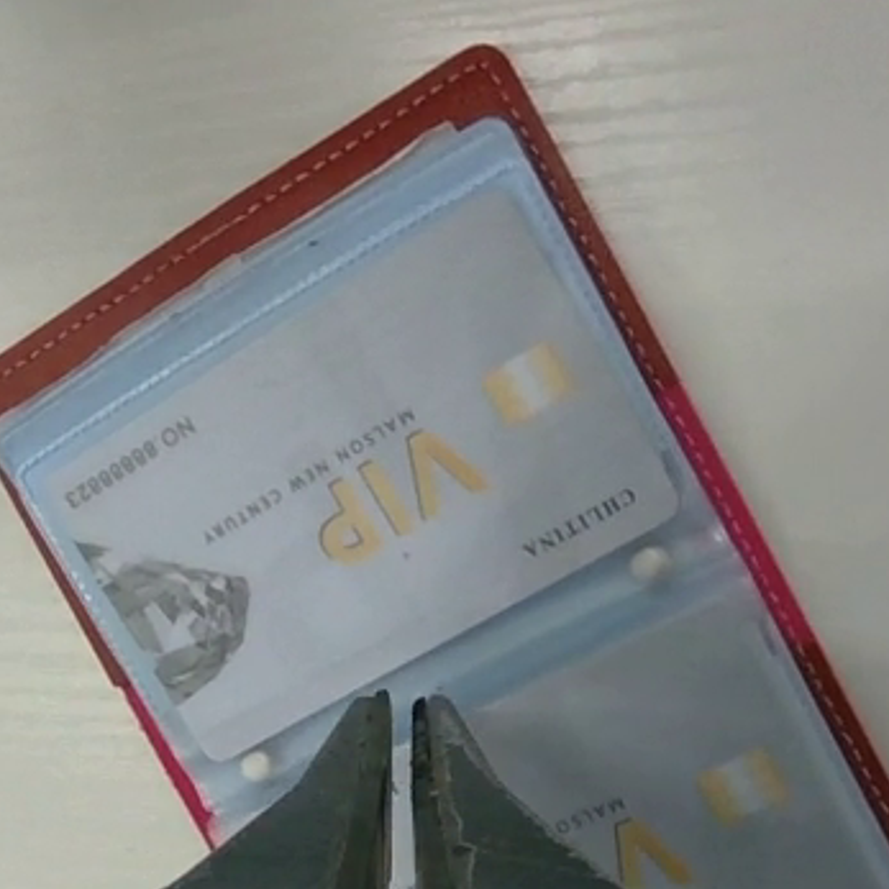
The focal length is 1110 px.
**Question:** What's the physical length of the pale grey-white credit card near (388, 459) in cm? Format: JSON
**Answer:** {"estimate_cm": 9.2}

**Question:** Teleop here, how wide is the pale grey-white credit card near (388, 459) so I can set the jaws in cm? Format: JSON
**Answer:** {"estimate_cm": 5.9}

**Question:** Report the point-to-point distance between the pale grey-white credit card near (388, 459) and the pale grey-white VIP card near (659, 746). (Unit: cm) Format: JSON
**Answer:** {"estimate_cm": 6.0}

